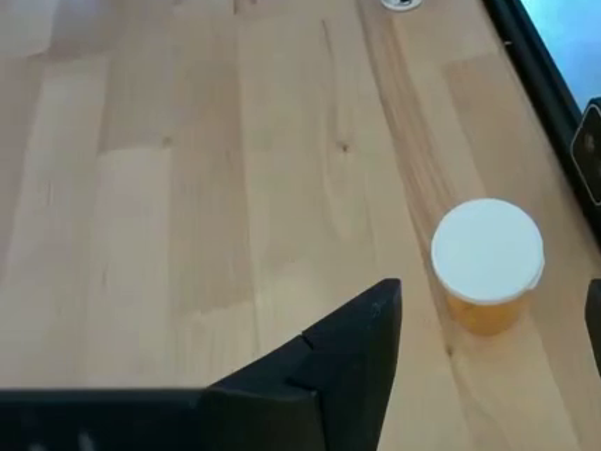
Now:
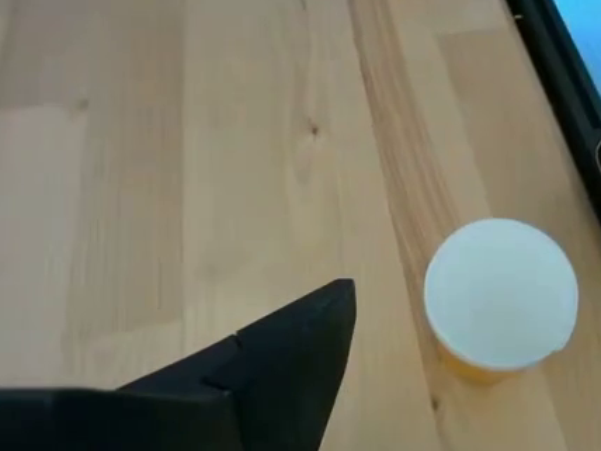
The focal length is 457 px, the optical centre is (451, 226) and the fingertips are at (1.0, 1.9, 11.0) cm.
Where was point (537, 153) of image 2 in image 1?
[525, 153]
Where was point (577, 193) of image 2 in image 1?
[560, 182]
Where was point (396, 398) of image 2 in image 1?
[419, 349]
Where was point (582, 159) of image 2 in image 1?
[562, 155]
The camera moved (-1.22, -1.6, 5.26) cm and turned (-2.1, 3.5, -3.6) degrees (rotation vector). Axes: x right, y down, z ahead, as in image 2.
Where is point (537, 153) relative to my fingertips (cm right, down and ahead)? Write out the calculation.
Same point in image 1: (525, 153)
Lens distortion: small
Without the rotation = (525, 153) rotated by (2.1, -3.5, 3.6) degrees = (502, 140)
Disparity in x = 502 - 537 = -35 px
Pixels from centre = 502 - 451 = 51 px
Depth = (focal length * move right - pixels from centre * move ahead) / disparity = (457 * (-1.22) - 51 * 5.26) / (-35) = (-557.54 - 268.26) / (-35) = -825.8 / (-35) = 23.6 cm
Right of the camera = (x - centre x) * depth / focal length = (537 - 451) * 23.6 / 457 = 4.4 cm
Down from the camera = (y - centre y) * depth / focal length = (153 - 226) * 23.6 / 457 = -3.8 cm
Offset = (right, down, depth) - fingertips = (4.4, -3.8, 23.6) - (1.0, 1.9, 11.0) = (3.4, -5.7, 12.6) cm
Between the fingers? no
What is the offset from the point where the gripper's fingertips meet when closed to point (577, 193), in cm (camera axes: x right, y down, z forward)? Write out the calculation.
Same point in image 1: (560, 182)
Lens distortion: small
Without the rotation = (560, 182) rotated by (2.1, -3.5, 3.6) degrees = (534, 172)
Disparity in x = 534 - 577 = -43 px
Pixels from centre = 534 - 451 = 83 px
Depth = (focal length * move right - pixels from centre * move ahead) / disparity = (457 * (-1.22) - 83 * 5.26) / (-43) = (-557.54 - 436.58) / (-43) = -994.12 / (-43) = 23.1 cm
Right of the camera = (x - centre x) * depth / focal length = (577 - 451) * 23.1 / 457 = 6.4 cm
Down from the camera = (y - centre y) * depth / focal length = (193 - 226) * 23.1 / 457 = -1.7 cm
Offset = (right, down, depth) - fingertips = (6.4, -1.7, 23.1) - (1.0, 1.9, 11.0) = (5.4, -3.6, 12.1) cm
Between the fingers? no
